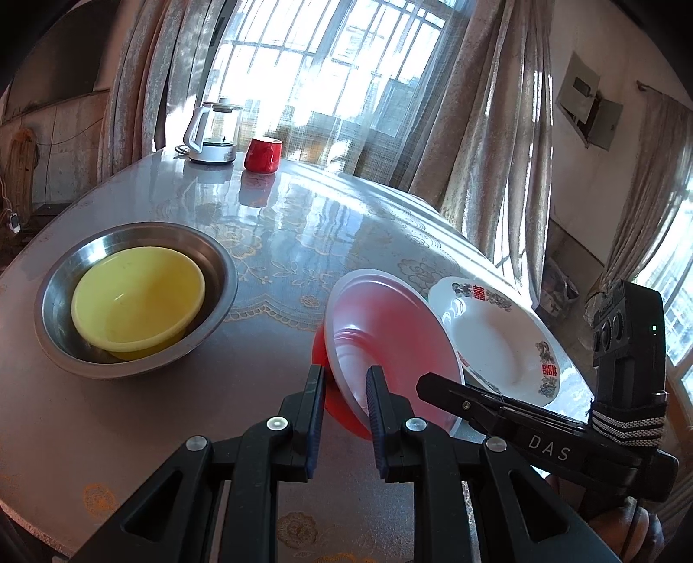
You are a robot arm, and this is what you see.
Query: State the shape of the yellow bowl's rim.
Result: Round
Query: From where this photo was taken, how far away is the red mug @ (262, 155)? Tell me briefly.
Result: Around 552 millimeters.
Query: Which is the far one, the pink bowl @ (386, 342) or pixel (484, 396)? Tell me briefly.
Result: Farther: the pink bowl @ (386, 342)
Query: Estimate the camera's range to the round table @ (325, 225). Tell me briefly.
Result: The depth is 450 millimeters.
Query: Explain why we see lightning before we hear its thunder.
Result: Light travels much faster than sound, so the flash reaches us first.
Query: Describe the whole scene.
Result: A black gripper is at a shiny, patterned table, with a pink bowl tilted up between its jaws. A yellow bowl inside a metal one sits to the left, a white patterned dish is on the right, and a red mug and a clear jug with a white handle stand farther back. Sunlight comes in through windows with long curtains.
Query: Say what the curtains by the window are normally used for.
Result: Blocking light and giving privacy
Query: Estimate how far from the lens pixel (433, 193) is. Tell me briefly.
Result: I'd say 1093 millimeters.
